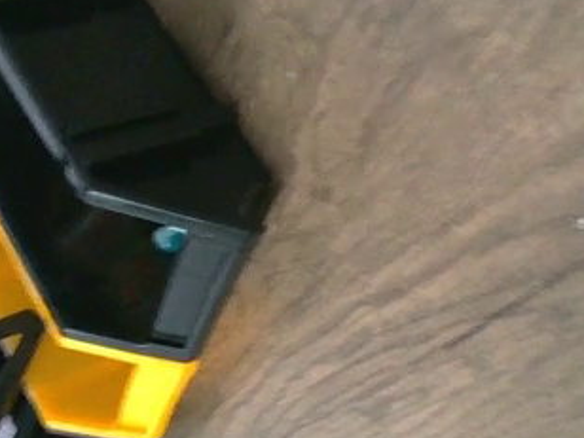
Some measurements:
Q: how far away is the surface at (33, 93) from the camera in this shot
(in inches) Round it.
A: About 12 in
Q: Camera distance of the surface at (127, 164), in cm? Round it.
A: About 29 cm
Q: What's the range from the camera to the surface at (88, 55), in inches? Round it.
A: About 12 in
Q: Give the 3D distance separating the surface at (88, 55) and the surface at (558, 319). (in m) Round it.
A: About 0.22 m
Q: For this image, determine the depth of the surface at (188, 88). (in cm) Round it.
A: About 33 cm
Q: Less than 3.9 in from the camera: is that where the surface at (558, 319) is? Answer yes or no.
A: No
